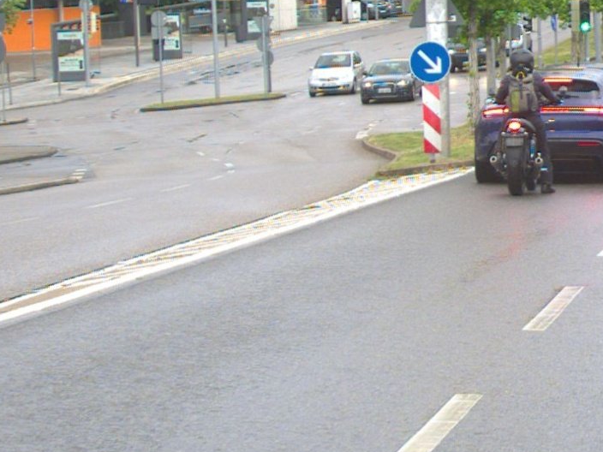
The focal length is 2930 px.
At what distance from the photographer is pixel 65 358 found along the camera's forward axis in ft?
48.1

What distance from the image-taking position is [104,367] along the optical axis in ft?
45.9

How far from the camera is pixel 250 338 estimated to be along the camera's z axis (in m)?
15.6

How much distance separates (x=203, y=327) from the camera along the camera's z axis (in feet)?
52.6

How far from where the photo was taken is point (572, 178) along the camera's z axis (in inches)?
1274

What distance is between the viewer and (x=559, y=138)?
105 feet

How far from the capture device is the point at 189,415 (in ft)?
40.5
